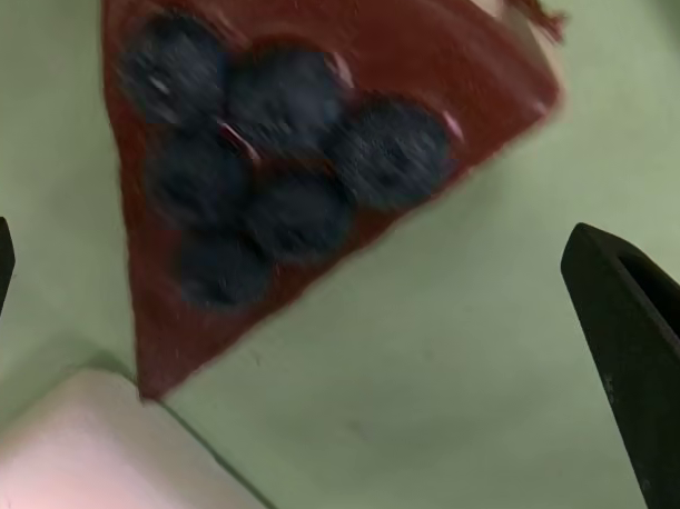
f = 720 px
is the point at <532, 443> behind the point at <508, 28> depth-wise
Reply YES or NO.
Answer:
YES
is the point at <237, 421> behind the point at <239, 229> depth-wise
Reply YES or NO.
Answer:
YES
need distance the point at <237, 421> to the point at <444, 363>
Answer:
5.6cm
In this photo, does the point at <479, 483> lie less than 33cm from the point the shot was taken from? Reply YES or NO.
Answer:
YES
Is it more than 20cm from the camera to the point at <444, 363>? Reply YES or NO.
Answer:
NO
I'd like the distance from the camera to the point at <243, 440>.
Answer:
19.1cm
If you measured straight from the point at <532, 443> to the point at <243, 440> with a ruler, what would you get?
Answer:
7.2cm
